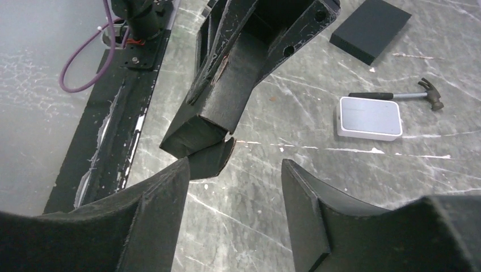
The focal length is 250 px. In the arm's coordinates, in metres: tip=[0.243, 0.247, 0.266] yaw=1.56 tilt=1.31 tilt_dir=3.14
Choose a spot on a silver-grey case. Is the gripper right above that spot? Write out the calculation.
Silver-grey case: at (370, 118)
Going straight down, the gripper lands at: (242, 217)
Offset right in the image ≈ 0.221 m
Offset up in the image ≈ 0.163 m
Image right, in the arm's axes = (cos(yaw), sin(yaw)) = (cos(1.56), sin(1.56)) = (0.011, 1.000)
Image up, in the arm's axes = (-sin(yaw), cos(yaw)) = (-1.000, 0.011)
Move = offset right × image right + offset up × image up = 0.221 × (0.011, 1.000) + 0.163 × (-1.000, 0.011) = (-0.161, 0.223) m
New position = tip + move = (0.243, 0.247) + (-0.161, 0.223) = (0.082, 0.470) m
Length of the move = √((-0.161)² + 0.223²) = 0.275 m
Lined up (within 0.02 m)? 0.275 ≥ 0.02, so no
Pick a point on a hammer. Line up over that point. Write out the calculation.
Hammer: at (397, 95)
Going straight down, the gripper lands at: (242, 217)
Offset right in the image ≈ 0.291 m
Offset up in the image ≈ 0.219 m
Image right, in the arm's axes = (cos(yaw), sin(yaw)) = (cos(1.56), sin(1.56)) = (0.011, 1.000)
Image up, in the arm's axes = (-sin(yaw), cos(yaw)) = (-1.000, 0.011)
Move = offset right × image right + offset up × image up = 0.291 × (0.011, 1.000) + 0.219 × (-1.000, 0.011) = (-0.216, 0.293) m
New position = tip + move = (0.243, 0.247) + (-0.216, 0.293) = (0.027, 0.540) m
Length of the move = √((-0.216)² + 0.293²) = 0.364 m
Lined up before the move (within 0.02 m)? 0.364 ≥ 0.02, so no
